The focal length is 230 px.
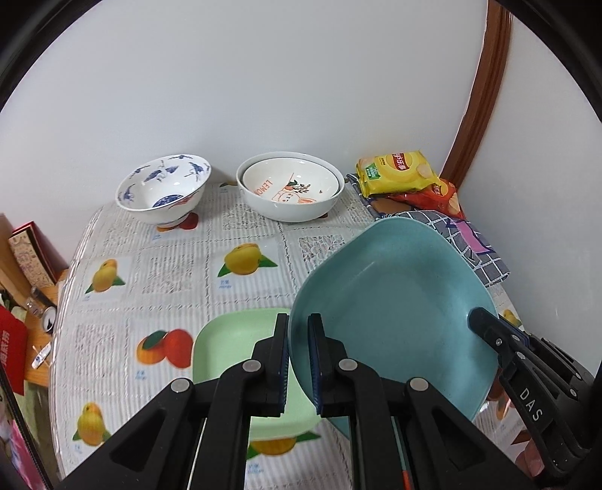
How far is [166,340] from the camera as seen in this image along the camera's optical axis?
248 mm

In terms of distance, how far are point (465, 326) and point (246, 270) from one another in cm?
28.1

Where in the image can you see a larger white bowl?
(287, 212)

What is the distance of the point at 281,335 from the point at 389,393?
0.05 meters

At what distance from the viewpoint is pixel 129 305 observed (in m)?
0.27

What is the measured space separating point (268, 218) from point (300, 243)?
7.0cm

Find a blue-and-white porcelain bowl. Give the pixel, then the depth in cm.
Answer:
(164, 194), 39.7 cm

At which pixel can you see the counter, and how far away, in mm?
[181,264], 324 mm

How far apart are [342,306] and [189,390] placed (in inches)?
4.11

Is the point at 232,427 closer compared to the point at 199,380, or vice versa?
the point at 232,427

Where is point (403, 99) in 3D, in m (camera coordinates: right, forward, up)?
(0.253, 0.408, 0.388)

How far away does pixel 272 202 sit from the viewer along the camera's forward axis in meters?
0.34

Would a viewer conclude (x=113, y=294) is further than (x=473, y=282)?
Yes

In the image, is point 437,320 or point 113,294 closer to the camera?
point 437,320

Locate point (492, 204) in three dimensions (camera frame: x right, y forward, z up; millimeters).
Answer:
(563, 476, 167)

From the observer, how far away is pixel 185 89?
302 mm

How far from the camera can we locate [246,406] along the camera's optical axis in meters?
0.06

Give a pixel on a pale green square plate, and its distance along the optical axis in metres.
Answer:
(233, 351), 0.248 metres

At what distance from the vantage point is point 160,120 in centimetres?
33.0

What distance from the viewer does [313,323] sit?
0.11m

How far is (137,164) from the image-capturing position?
375 millimetres
